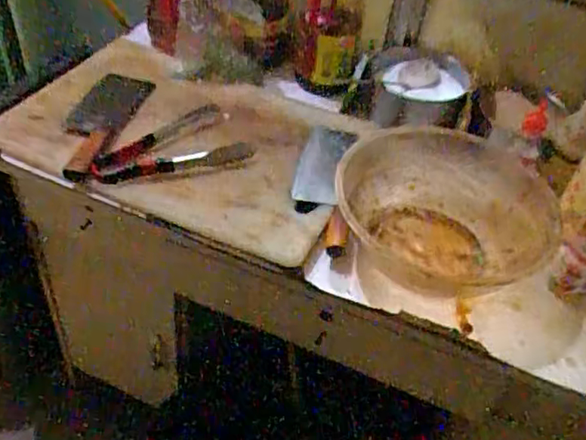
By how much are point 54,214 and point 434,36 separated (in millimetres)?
701

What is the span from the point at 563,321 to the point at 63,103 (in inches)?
32.10

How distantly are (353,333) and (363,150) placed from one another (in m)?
0.260

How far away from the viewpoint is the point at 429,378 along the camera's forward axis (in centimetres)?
86.6

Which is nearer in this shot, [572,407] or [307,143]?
[572,407]

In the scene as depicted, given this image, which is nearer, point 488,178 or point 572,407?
point 572,407

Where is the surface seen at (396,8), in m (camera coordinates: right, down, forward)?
(0.181, -0.370, 1.054)

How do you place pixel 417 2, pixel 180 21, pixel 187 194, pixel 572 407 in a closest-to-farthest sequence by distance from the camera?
pixel 572 407 < pixel 187 194 < pixel 417 2 < pixel 180 21

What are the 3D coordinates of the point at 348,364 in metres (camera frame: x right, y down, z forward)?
(0.084, 0.218, 0.903)

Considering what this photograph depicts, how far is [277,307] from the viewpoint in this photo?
884mm

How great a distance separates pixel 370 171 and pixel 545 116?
0.277m

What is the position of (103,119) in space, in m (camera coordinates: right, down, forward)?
(-0.301, -0.160, 0.951)

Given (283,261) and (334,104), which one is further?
(334,104)

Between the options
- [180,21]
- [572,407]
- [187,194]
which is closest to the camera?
[572,407]

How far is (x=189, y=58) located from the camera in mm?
1228

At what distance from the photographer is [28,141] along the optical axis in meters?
0.920

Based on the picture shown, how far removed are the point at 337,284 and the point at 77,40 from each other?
2.099 ft

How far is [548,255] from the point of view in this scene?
80.7cm

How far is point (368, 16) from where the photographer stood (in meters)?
1.100

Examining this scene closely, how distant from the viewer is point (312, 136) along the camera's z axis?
1016mm

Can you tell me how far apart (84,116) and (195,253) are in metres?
0.295

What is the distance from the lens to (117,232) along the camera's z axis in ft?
2.965

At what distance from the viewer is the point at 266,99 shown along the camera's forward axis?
3.476 ft
